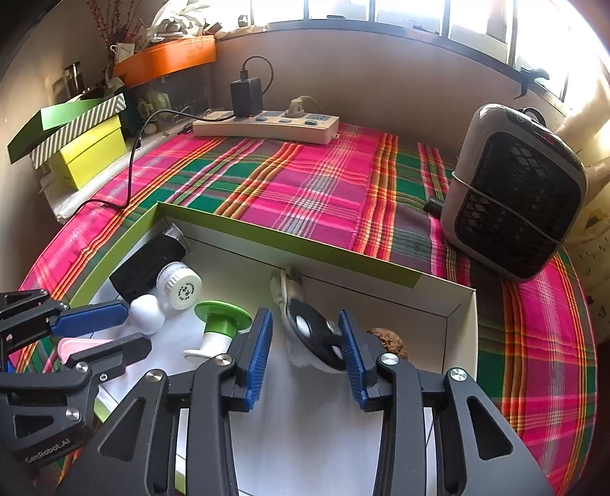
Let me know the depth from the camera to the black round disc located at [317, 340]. Roughly 10.6 centimeters
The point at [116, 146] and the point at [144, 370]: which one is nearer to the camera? The point at [144, 370]
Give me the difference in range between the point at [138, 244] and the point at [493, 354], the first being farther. Roughly 4.0 centimeters
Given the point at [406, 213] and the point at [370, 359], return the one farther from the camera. The point at [406, 213]
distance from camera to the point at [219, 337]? Roughly 10.6 centimeters
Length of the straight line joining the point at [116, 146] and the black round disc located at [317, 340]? Roughly 52.5 centimeters
